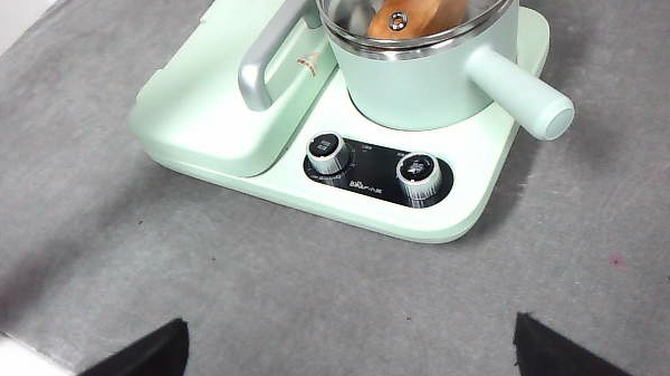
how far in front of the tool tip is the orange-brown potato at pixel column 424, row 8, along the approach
roughly 307 millimetres
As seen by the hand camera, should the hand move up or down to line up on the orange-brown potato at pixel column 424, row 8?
up
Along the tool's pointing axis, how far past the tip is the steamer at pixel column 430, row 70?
roughly 277 millimetres
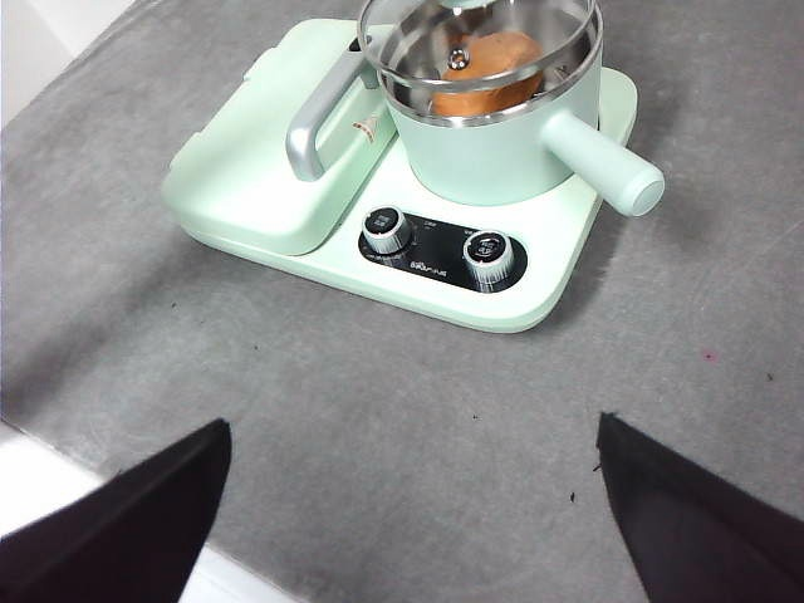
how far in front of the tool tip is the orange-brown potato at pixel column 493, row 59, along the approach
roughly 312 millimetres
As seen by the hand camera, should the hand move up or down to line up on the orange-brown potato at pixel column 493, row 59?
up
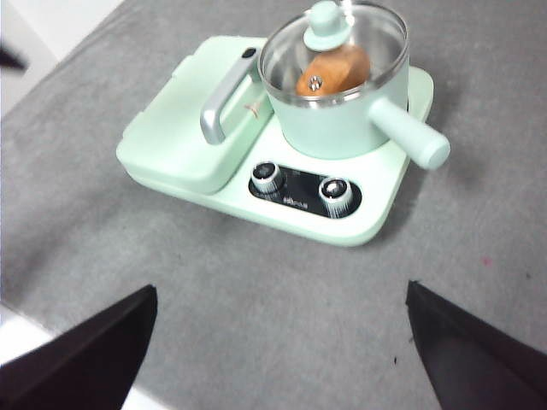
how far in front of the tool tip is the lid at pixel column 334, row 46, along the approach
roughly 306 millimetres
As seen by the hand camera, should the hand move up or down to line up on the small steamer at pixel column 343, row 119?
up
